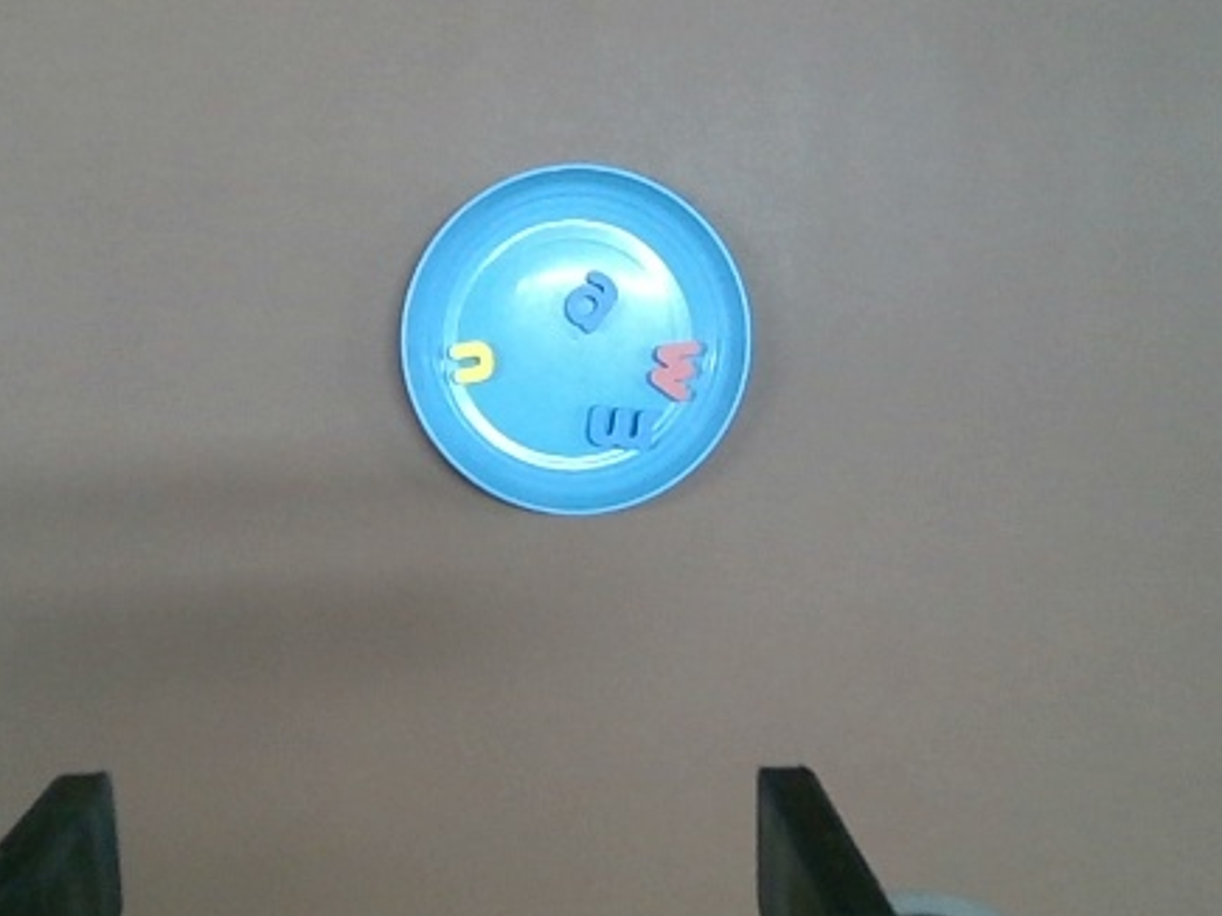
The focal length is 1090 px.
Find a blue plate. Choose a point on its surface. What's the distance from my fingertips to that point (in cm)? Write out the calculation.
Where the fingertips would meet: pixel (440, 785), depth ≈ 16.4 cm
Blue plate: pixel (535, 248), depth ≈ 62.6 cm
Ahead = object depth - fingertip depth = 62.6 - 16.4 = 46.2 cm
Right of the fingertips ≈ 2.4 cm
Down from the fingertips ≈ -14.1 cm
Distance = √(ahead² + right² + down²) = √(46.2² + 2.4² + (-14.1)²) = 48.4 cm
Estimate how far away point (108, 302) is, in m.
0.634
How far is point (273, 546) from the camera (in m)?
0.644
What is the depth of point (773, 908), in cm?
13.8
